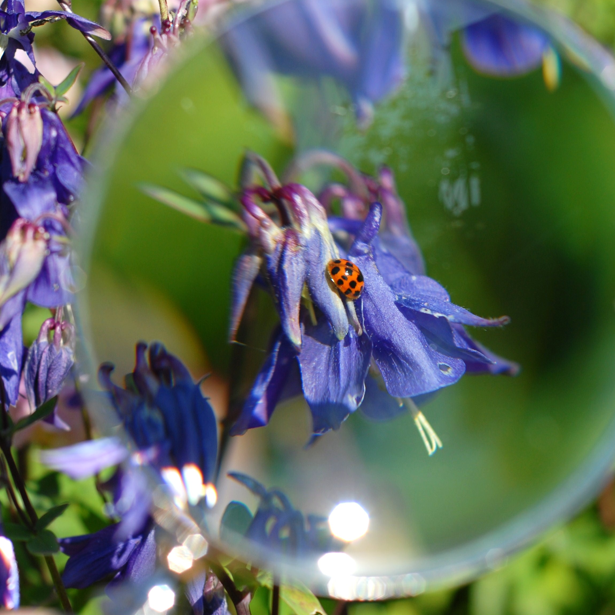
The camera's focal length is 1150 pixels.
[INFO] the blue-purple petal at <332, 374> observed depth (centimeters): 19.4
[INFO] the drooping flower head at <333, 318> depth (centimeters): 19.4
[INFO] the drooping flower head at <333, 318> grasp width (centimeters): 4.4
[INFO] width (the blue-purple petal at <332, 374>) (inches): 0.4
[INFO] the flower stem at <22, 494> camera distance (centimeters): 21.4
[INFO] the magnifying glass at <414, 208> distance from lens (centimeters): 20.3
